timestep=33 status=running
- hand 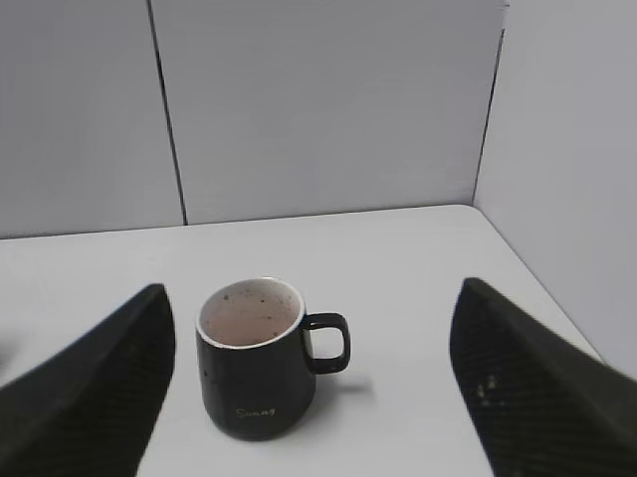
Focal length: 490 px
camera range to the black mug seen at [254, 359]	32 centimetres
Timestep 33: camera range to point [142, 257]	57 centimetres
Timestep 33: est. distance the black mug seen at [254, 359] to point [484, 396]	24 centimetres
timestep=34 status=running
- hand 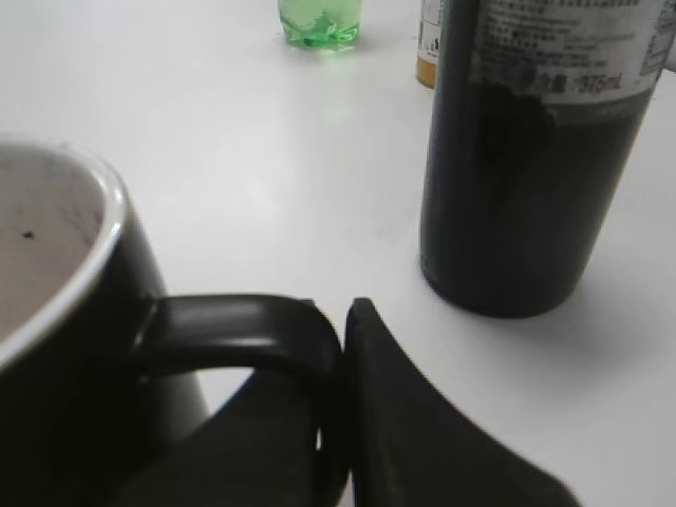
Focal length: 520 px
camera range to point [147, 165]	26 centimetres
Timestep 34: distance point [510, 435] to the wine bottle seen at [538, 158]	7 centimetres
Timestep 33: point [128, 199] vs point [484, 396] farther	point [128, 199]
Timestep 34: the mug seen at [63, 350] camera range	7 centimetres
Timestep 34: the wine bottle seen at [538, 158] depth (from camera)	13 centimetres
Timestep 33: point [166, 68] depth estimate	54 centimetres
